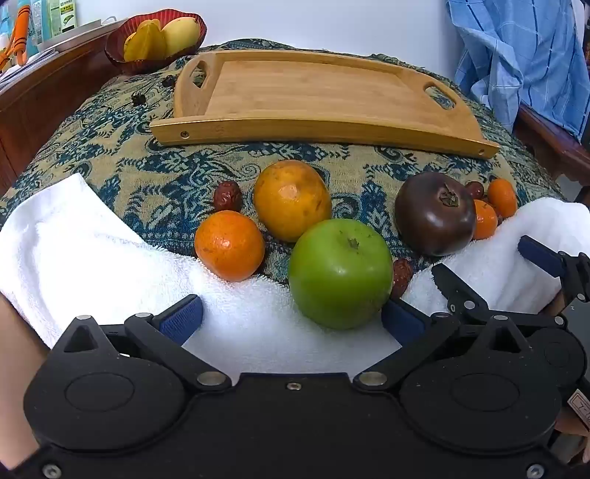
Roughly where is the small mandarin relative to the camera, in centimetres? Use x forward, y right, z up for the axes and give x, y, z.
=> (14.1, -3.3, -0.7)
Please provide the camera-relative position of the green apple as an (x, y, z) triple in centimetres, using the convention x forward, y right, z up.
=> (12.5, 2.2, -1.9)
